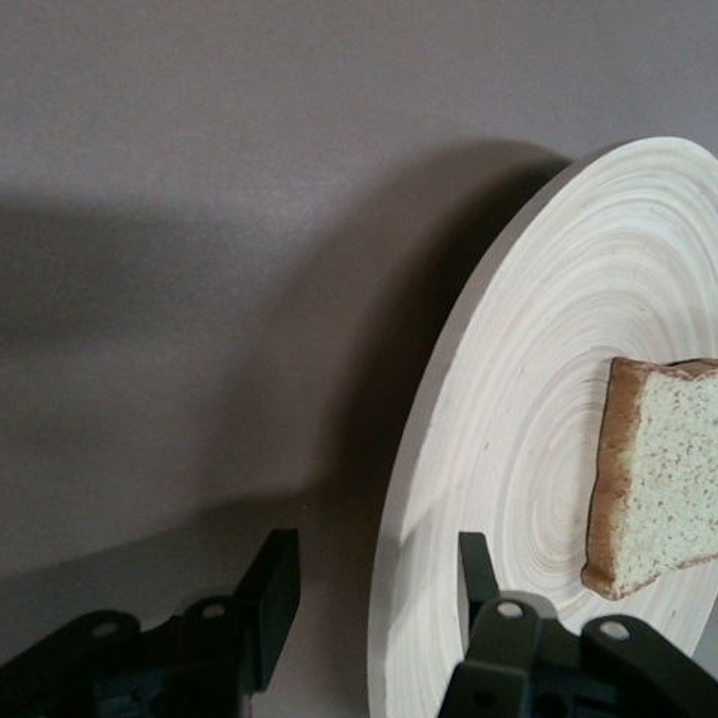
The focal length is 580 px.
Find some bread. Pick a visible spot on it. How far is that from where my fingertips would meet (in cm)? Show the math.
Where the fingertips would meet: at (376, 584), depth ≈ 16.4 cm
Bread: at (696, 433), depth ≈ 29.6 cm
Forward = object depth - fingertip depth = 29.6 - 16.4 = 13.2 cm
Right of the fingertips ≈ 15.6 cm
Down from the fingertips ≈ -2.8 cm
Total distance = √(forward² + right² + down²) = √(13.2² + 15.6² + (-2.8)²) = 20.6 cm
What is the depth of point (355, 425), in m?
0.19
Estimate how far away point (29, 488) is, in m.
0.13
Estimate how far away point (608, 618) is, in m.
0.11
